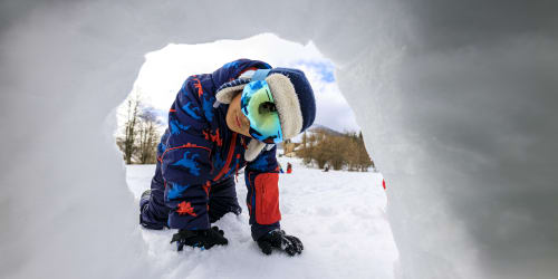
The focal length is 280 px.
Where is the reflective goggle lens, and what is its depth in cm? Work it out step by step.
Location: (261, 112)
Edges: (251, 82), (271, 142)
Span in the image = √((271 − 251)² + (142 − 82)²) = 63 px
Real span ≈ 15.9 cm
Distance from the camera = focal length × real span ÷ span in the image = 280 × 15.9 ÷ 63 = 70.7 cm
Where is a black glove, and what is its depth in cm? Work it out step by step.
Location: (200, 238)
Edges: (171, 240), (224, 238)
Span in the image = √((224 − 171)² + (240 − 238)²) = 53 px
Real span ≈ 16.8 cm
Distance from the camera = focal length × real span ÷ span in the image = 280 × 16.8 ÷ 53 = 88.8 cm
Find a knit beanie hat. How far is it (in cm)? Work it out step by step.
Location: (284, 99)
Edges: (219, 88), (315, 109)
Span in the image = √((315 − 219)² + (109 − 88)²) = 98 px
Real span ≈ 25.0 cm
Distance from the camera = focal length × real span ÷ span in the image = 280 × 25.0 ÷ 98 = 71.4 cm
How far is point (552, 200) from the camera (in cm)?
40.1
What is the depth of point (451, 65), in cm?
47.4
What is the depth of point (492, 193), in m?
0.434
